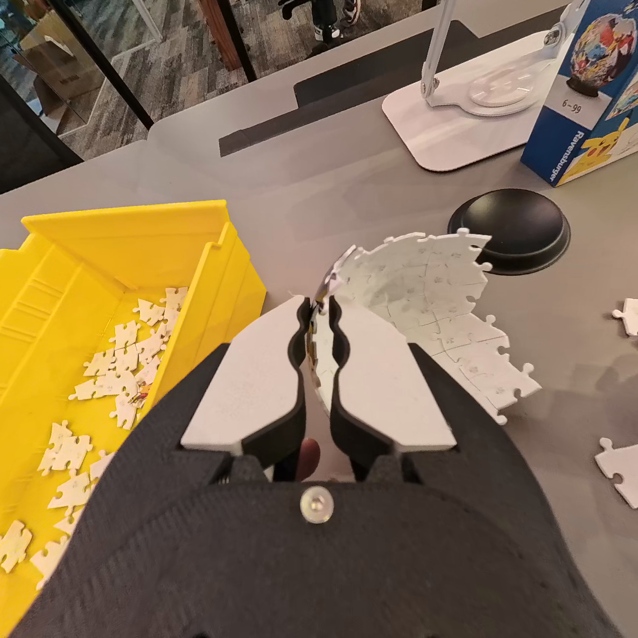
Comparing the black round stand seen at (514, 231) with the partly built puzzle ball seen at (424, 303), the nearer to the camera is the partly built puzzle ball.
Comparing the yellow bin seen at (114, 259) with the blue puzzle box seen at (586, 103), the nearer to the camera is the blue puzzle box.
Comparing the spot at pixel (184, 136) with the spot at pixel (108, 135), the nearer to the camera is the spot at pixel (184, 136).
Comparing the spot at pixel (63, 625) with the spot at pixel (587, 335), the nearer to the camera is the spot at pixel (63, 625).
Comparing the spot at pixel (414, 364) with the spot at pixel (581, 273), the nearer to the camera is the spot at pixel (414, 364).
